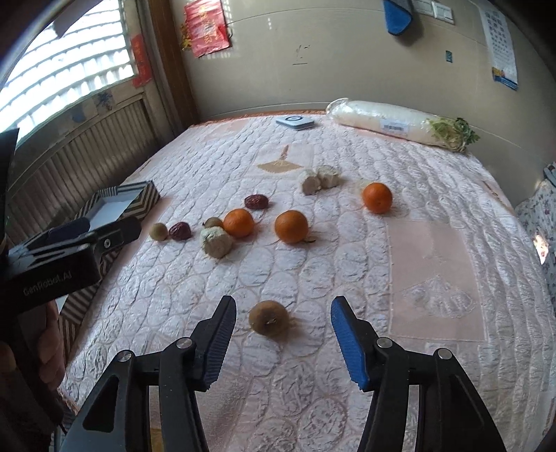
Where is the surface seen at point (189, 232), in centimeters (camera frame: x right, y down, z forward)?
(-10.4, -1.7, 23.3)

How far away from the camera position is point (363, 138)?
35.9 cm

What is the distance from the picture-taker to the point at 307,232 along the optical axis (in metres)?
0.198

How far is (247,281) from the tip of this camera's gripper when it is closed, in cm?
6.5

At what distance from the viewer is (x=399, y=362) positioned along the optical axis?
5.9 centimetres

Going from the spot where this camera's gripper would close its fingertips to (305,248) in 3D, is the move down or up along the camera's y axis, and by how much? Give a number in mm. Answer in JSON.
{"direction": "up", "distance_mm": 35}

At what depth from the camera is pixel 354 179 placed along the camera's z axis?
26.9cm

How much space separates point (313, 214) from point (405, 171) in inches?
6.90

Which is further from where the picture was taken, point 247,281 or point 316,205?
point 316,205

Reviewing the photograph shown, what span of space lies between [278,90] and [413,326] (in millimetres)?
818

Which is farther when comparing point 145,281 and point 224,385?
point 145,281

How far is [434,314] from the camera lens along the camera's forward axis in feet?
0.441

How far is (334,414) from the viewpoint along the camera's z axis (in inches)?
4.12

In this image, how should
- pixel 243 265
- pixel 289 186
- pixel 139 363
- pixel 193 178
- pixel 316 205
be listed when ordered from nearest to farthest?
pixel 139 363 → pixel 243 265 → pixel 316 205 → pixel 289 186 → pixel 193 178

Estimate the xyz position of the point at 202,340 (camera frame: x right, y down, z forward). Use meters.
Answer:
(-0.031, 0.038, 0.077)

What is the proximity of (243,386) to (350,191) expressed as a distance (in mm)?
239

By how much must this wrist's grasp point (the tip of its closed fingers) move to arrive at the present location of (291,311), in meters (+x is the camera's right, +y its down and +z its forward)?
(0.008, 0.014, 0.033)

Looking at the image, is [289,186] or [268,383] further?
[289,186]

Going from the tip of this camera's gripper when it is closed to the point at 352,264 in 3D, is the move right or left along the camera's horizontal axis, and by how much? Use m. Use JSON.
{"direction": "right", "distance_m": 0.064}

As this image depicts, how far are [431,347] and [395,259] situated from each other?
8.8 centimetres

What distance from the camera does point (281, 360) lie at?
137mm

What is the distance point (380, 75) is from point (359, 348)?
0.825 meters

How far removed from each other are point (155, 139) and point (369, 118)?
713 mm

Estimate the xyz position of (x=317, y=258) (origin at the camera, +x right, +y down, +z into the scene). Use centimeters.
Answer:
(3.4, 1.0, 19.2)

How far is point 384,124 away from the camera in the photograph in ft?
1.109

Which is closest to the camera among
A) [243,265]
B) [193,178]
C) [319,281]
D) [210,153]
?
[319,281]

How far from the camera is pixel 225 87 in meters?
0.650
